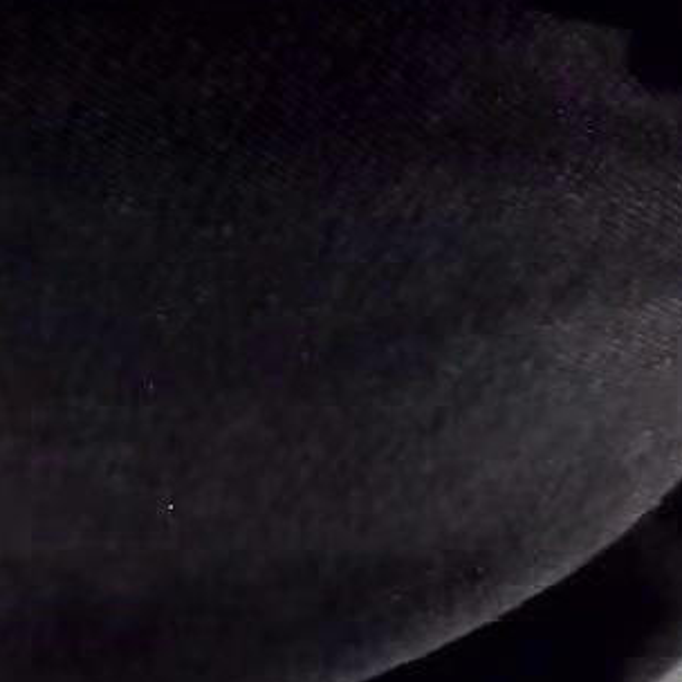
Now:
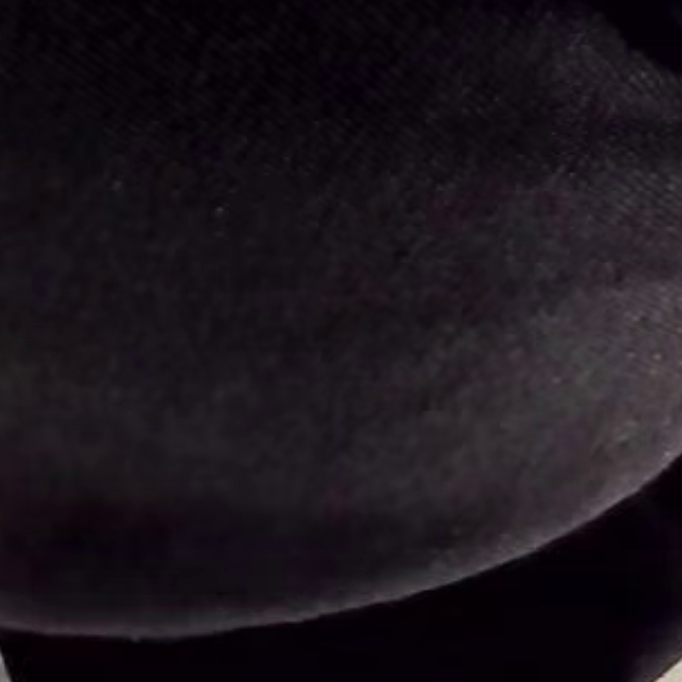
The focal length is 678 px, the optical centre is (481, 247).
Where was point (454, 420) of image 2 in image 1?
moved
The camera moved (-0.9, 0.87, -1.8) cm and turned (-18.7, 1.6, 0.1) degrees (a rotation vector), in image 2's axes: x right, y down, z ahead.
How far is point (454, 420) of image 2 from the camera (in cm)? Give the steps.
In image 1: it moved, so can't triangulate
Depth ≈ 8.1 cm
